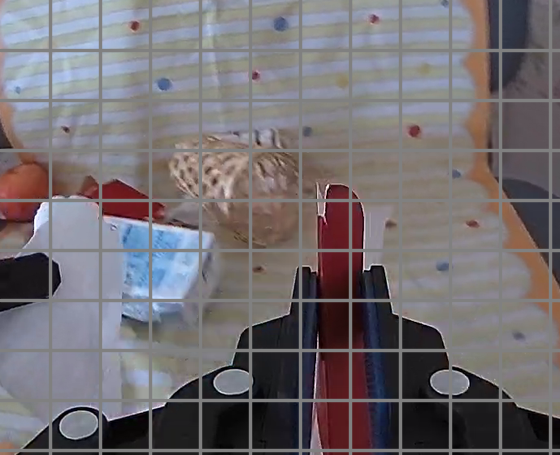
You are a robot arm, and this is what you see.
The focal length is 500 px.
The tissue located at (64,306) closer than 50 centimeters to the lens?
Yes.

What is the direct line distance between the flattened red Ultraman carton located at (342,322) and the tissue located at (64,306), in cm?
12.9

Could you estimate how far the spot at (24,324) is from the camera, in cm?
17.5

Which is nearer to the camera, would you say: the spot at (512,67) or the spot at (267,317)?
spot at (267,317)

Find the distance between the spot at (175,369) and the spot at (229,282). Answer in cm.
10.3

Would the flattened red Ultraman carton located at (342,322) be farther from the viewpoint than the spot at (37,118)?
No.

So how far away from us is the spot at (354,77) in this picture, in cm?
51.7

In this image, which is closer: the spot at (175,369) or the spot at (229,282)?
spot at (175,369)

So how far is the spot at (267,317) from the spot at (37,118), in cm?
37.4

